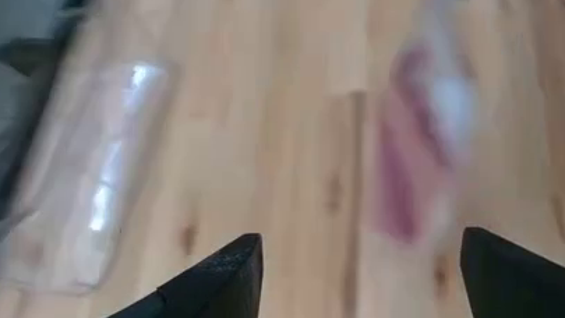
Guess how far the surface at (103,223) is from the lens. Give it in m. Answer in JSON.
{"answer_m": 0.399}
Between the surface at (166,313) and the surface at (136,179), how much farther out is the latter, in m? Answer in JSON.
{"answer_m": 0.341}
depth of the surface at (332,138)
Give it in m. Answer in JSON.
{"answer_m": 0.334}
